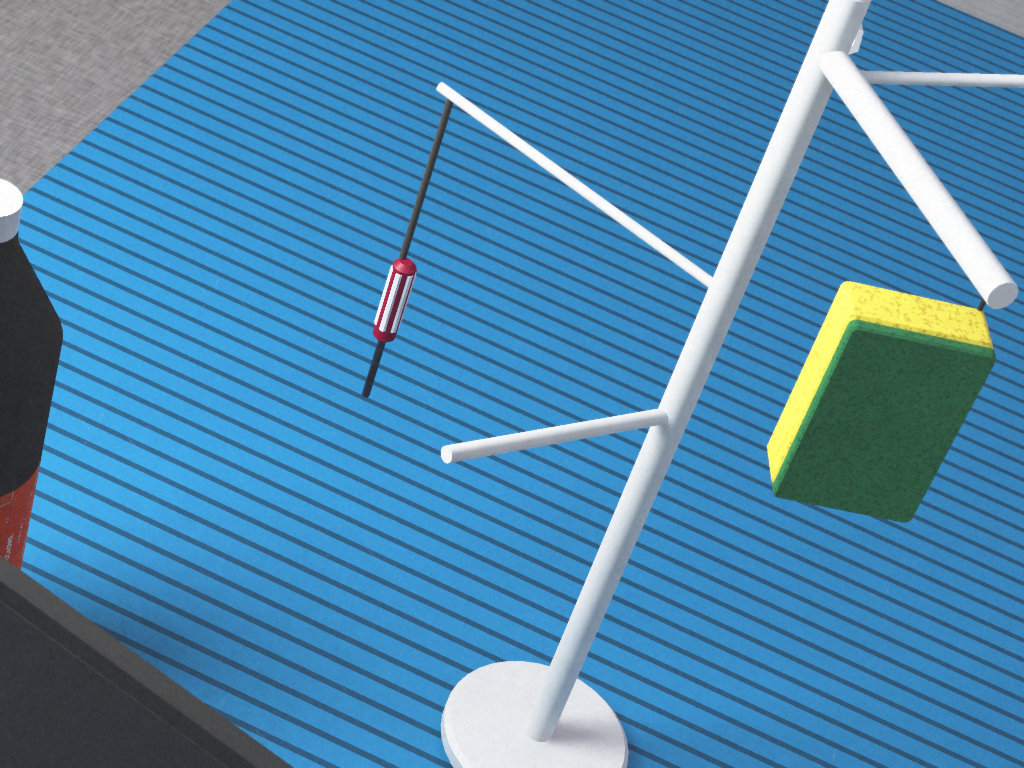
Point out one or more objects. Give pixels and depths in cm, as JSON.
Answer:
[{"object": "screwdriver", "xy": [390, 312], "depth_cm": 118.1}]

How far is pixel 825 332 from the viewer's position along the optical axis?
856 millimetres

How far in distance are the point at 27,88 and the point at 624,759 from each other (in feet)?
7.12

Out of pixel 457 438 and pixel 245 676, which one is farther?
pixel 457 438

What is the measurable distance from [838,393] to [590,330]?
733 mm

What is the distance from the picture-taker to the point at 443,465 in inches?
56.06

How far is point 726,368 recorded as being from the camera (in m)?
1.58

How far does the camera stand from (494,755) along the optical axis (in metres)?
1.23

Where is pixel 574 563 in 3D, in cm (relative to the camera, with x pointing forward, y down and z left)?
(138.8, 11.4, -4.0)

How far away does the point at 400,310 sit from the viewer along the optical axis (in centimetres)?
118.0

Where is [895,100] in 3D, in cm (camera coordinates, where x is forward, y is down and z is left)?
(195.0, -25.2, -34.1)

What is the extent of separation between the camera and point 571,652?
120.1 cm

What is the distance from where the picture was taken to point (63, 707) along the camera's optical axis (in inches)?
27.26

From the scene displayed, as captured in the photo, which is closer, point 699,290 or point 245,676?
point 245,676

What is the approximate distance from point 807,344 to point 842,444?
2.552 feet

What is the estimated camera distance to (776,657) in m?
1.37

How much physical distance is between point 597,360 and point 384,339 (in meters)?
0.38

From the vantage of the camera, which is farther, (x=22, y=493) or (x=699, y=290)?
(x=699, y=290)
